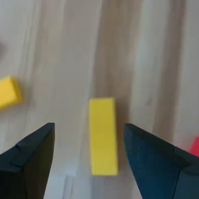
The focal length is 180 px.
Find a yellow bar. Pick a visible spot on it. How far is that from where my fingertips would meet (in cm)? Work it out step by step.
Where the fingertips would meet: pixel (92, 132), depth ≈ 11.0 cm
Yellow bar: pixel (103, 135), depth ≈ 16.9 cm
Ahead = object depth - fingertip depth = 16.9 - 11.0 = 5.9 cm
Right of the fingertips ≈ 1.6 cm
Down from the fingertips ≈ 1.3 cm
Straight-line distance = √(ahead² + right² + down²) = √(5.9² + 1.6² + 1.3²) = 6.2 cm
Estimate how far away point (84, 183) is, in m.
0.18
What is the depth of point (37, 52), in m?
0.21
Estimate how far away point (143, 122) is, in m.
0.18
